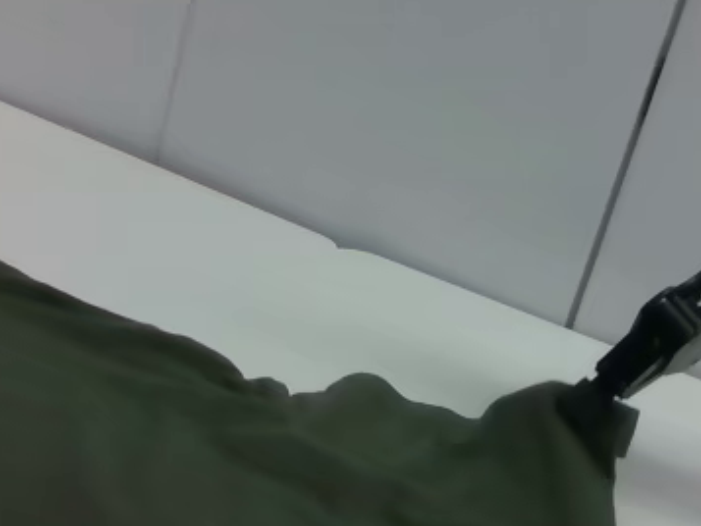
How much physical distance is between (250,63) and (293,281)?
0.232 metres

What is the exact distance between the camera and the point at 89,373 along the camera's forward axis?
0.578m

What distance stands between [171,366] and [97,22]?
489 mm

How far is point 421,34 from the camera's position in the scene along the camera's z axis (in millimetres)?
893

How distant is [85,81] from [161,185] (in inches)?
5.58

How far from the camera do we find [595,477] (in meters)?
0.605

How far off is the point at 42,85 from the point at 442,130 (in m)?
0.372

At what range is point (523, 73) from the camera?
86.7cm

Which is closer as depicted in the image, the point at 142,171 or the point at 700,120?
the point at 700,120

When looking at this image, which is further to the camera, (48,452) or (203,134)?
(203,134)

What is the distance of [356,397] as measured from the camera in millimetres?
632

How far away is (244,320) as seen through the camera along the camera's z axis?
709 millimetres

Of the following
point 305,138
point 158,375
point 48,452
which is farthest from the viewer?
point 305,138

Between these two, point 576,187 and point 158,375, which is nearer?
point 158,375

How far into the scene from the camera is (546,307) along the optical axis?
34.87 inches

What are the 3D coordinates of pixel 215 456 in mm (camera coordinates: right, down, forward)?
(-60, 86, 529)

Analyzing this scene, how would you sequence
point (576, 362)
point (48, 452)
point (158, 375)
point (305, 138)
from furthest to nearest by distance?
point (305, 138) > point (576, 362) > point (158, 375) > point (48, 452)

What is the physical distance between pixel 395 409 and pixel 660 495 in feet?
0.469

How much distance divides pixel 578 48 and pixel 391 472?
0.411m

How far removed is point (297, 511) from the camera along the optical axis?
499mm

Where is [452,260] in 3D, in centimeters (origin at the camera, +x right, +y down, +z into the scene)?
(7.7, -0.2, 91.1)

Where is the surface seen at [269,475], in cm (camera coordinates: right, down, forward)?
(-3.5, 9.4, 52.4)

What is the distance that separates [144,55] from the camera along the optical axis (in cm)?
99.7
